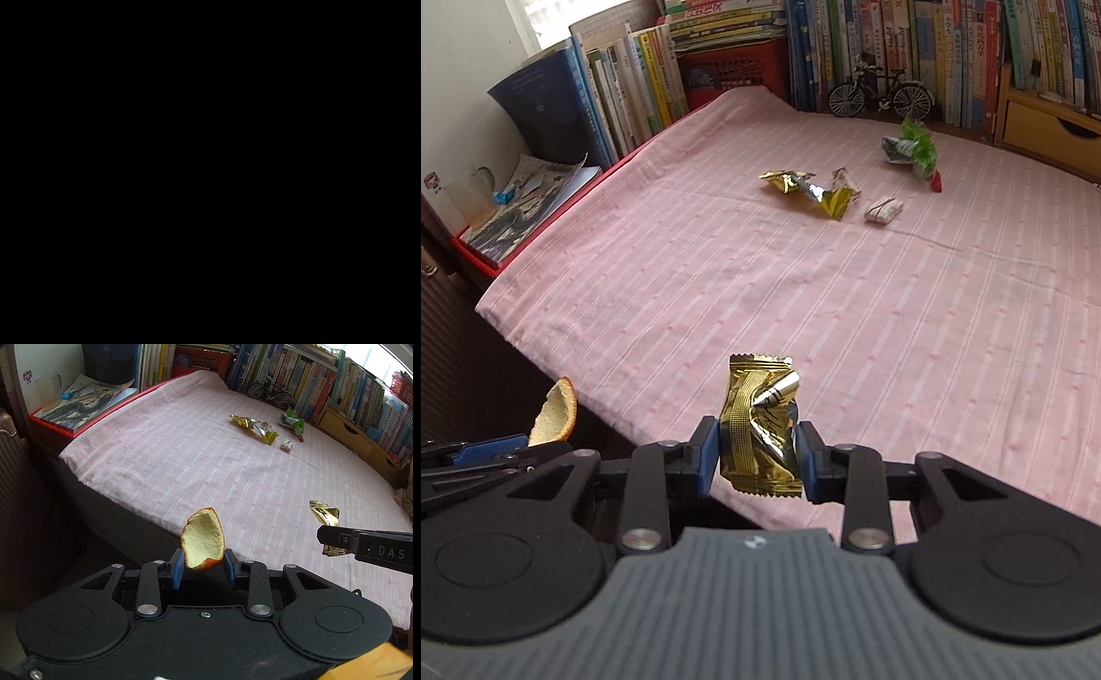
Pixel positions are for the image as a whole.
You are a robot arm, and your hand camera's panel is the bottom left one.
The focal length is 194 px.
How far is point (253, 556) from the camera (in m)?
0.266
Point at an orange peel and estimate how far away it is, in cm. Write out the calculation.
Pixel: (203, 538)
Endpoints: (180, 543), (223, 535)
Apparent size = √((223 - 180)² + (543 - 535)²) = 44 px
Actual size ≈ 3.8 cm
Depth = focal length · actual size / apparent size = 194 · 3.8 / 44 = 16.8 cm
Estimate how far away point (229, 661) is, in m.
0.039
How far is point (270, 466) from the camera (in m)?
0.383
